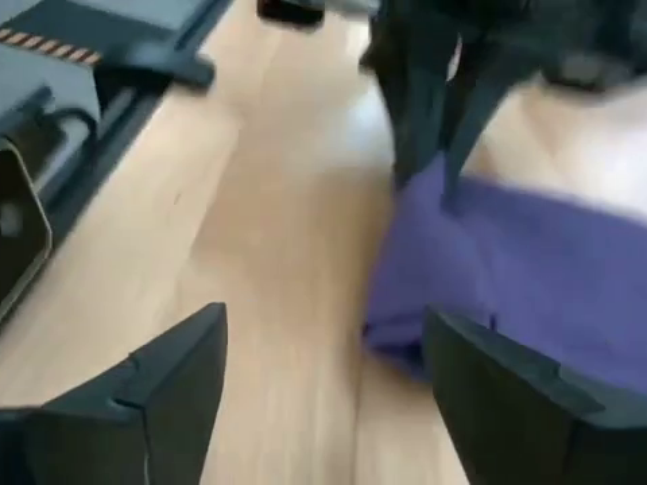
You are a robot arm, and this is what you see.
Prompt: How far left or right should I steer the arm to line up with the towel seen at column 538, row 291? A rough figure will do. Reply in plain English.
Response: Just about 4 in right.

Prompt: what's the forward distance to the towel seen at column 538, row 291 from the fingertips along the gripper's axis
A rough figure will do. Reply in plain English.
Response: Approx. 3 in.

